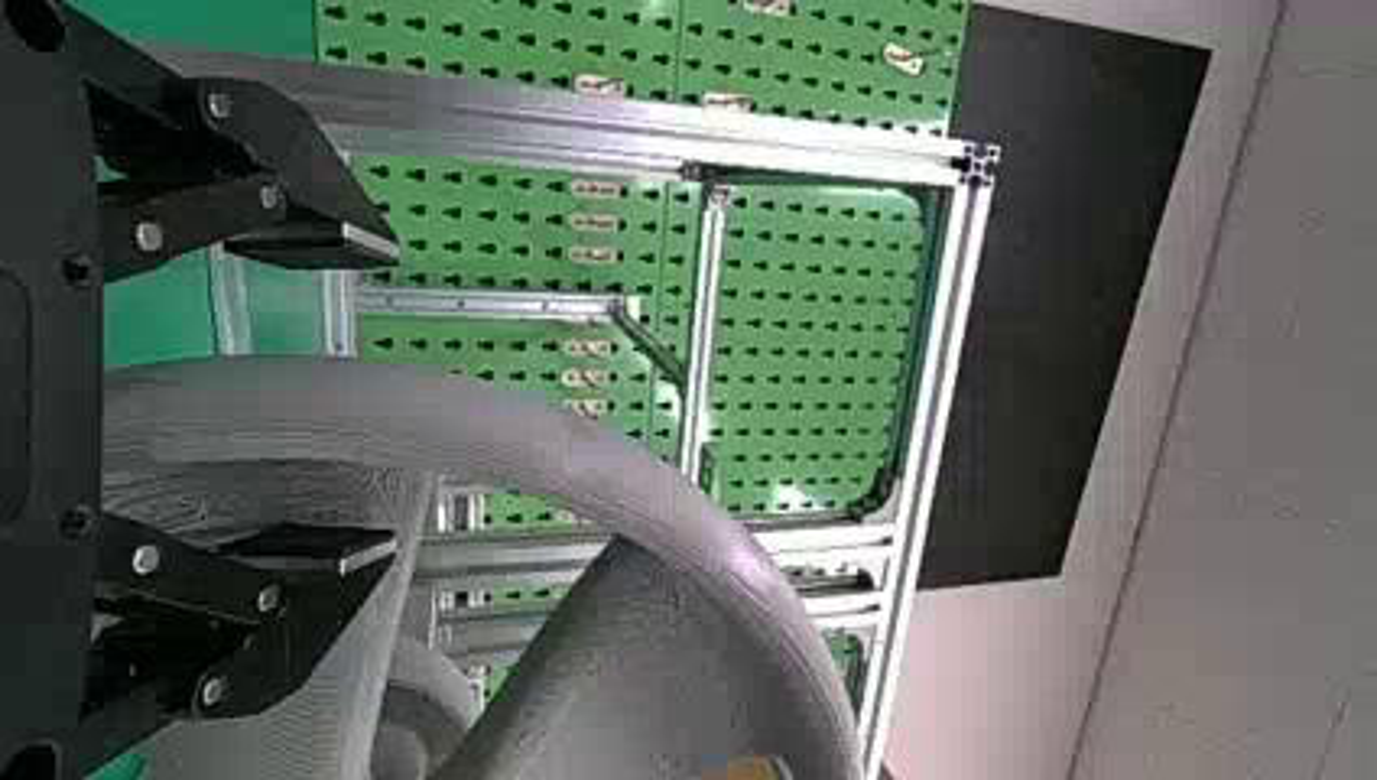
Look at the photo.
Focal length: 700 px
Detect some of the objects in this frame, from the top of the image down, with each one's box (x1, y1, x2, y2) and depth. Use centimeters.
green pegboard: [679, 0, 968, 133]; 115.3 cm
black panel: [922, 6, 1208, 588]; 137.5 cm
aluminum profile frame: [159, 52, 1000, 780]; 25.0 cm
green pegboard: [354, 156, 698, 530]; 104.8 cm
aluminum profile frame: [679, 182, 731, 481]; 68.1 cm
green pegboard: [708, 188, 922, 514]; 124.6 cm
aluminum profile frame: [208, 244, 253, 354]; 58.6 cm
aluminum profile frame: [322, 270, 357, 358]; 98.8 cm
aluminum profile frame: [354, 286, 640, 325]; 101.1 cm
gray ridged plastic object: [370, 637, 481, 780]; 22.6 cm

